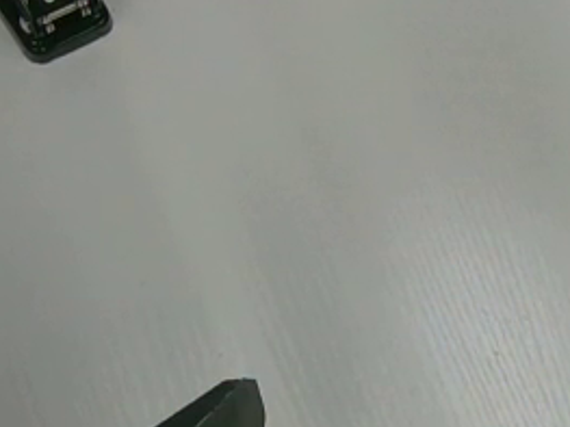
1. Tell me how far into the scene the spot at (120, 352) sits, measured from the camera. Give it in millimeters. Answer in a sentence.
The distance from the camera to the spot at (120, 352) is 305 millimeters.
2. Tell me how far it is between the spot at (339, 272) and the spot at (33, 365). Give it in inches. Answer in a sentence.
The distance from the spot at (339, 272) to the spot at (33, 365) is 4.4 inches.
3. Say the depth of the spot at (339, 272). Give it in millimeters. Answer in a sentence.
Seen from the camera, the spot at (339, 272) lies at a depth of 322 millimeters.
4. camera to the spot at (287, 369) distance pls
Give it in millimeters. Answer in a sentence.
The distance between the lens and the spot at (287, 369) is 313 millimeters.
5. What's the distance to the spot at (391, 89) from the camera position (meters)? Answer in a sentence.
The depth of the spot at (391, 89) is 0.336 meters.
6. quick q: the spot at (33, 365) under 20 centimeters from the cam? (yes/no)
no
